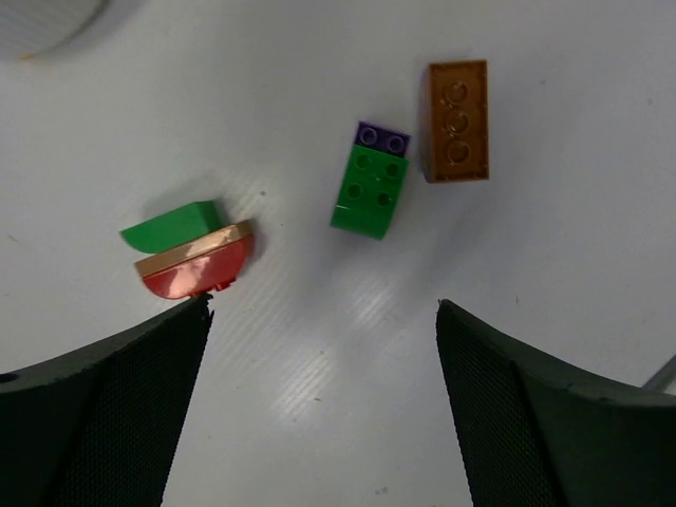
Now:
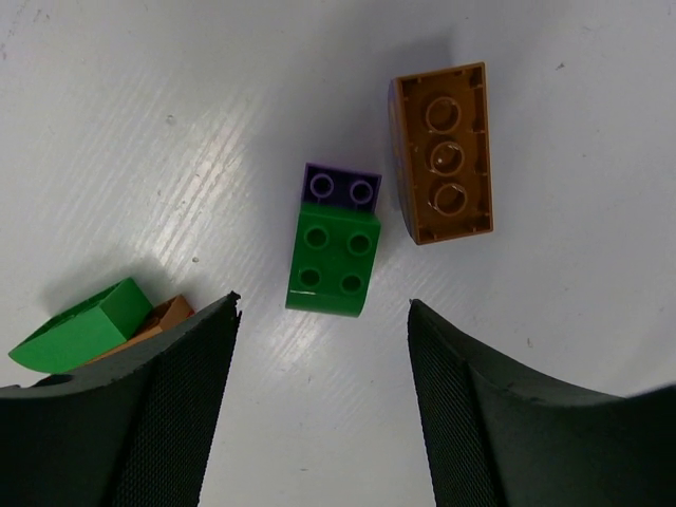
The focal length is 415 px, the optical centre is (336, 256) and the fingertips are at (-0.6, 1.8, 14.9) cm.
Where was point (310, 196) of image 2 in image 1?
[359, 142]
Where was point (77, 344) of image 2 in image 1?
[171, 232]
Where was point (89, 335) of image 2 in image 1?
[182, 225]
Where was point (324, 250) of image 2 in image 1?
[367, 171]
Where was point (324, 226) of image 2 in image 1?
[369, 154]
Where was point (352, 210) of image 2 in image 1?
[388, 153]
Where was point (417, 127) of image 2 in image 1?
[439, 99]
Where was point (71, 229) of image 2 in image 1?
[177, 158]
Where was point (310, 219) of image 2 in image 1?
[359, 150]
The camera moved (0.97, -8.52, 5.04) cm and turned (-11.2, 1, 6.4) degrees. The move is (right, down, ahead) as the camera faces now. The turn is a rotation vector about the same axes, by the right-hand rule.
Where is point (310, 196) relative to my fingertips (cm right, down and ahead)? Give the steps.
Match in image 1: (359, 142)
Lens distortion: small
Without the rotation = (359, 142) rotated by (11.2, -1, -6.4) degrees = (335, 47)
Parallax in y = 47 - 196 = -149 px
Pixels from centre = 47 - 256 = -209 px
Depth = (focal length * move down - pixels from centre * move ahead) / parallax = (415 * (-8.52) - (-209) * 5.04) / (-149) = (-3535.8 - (-1053.36)) / (-149) = -2482.44 / (-149) = 16.7 cm
Right of the camera = (x - centre x) * depth / focal length = (310 - 336) * 16.7 / 415 = -1.0 cm
Down from the camera = (y - centre y) * depth / focal length = (196 - 256) * 16.7 / 415 = -2.4 cm
From the fingertips = (right, down, depth) - fingertips = (-1.0, -2.4, 16.7) - (-0.6, 1.8, 14.9) = (-0.4, -4.2, 1.8) cm
Between the fingers? no
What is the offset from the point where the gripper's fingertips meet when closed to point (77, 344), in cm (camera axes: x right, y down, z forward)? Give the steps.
Match in image 1: (171, 232)
Lens distortion: small
Without the rotation = (171, 232) rotated by (11.2, -1, -6.4) degrees = (152, 168)
Parallax in y = 168 - 344 = -176 px
Pixels from centre = 168 - 256 = -88 px
Depth = (focal length * move down - pixels from centre * move ahead) / parallax = (415 * (-8.52) - (-88) * 5.04) / (-176) = (-3535.8 - (-443.52)) / (-176) = -3092.28 / (-176) = 17.6 cm
Right of the camera = (x - centre x) * depth / focal length = (77 - 336) * 17.6 / 415 = -11.0 cm
Down from the camera = (y - centre y) * depth / focal length = (344 - 256) * 17.6 / 415 = 3.7 cm
From the fingertips = (right, down, depth) - fingertips = (-11.0, 3.7, 17.6) - (-0.6, 1.8, 14.9) = (-10.4, 1.9, 2.7) cm
Between the fingers? no
